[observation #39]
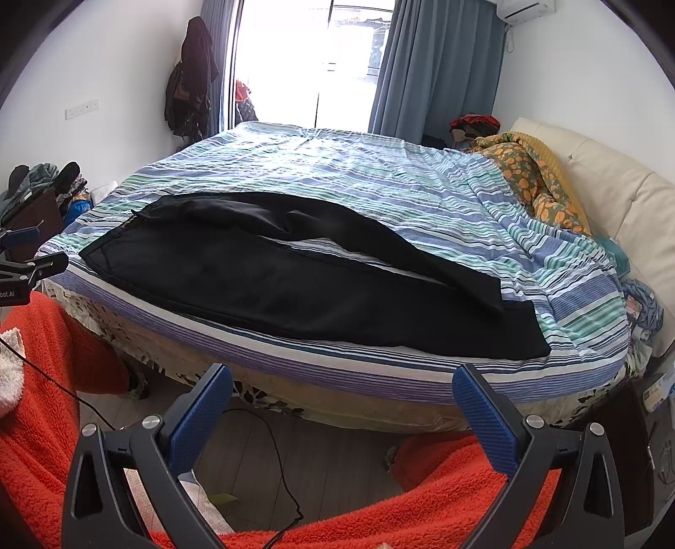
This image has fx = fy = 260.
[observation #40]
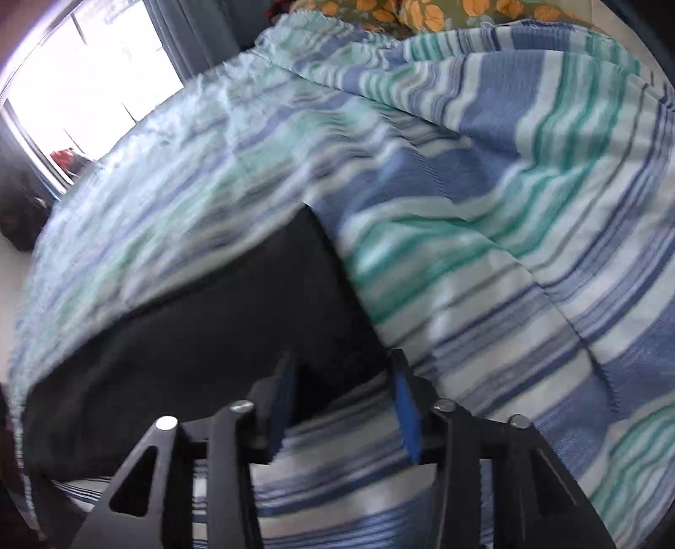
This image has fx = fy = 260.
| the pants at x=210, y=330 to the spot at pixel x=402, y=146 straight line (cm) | 21.0 |
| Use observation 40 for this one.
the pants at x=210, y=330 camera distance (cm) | 16.4 |
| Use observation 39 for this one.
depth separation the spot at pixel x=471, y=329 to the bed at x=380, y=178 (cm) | 54.2 |
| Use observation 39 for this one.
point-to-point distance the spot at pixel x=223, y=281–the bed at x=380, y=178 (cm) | 74.3 |
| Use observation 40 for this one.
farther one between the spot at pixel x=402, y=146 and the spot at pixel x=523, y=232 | spot at pixel x=402, y=146 |
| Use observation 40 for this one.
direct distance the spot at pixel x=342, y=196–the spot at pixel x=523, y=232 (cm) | 13.9 |
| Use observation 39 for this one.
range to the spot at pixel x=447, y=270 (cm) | 41.2 |
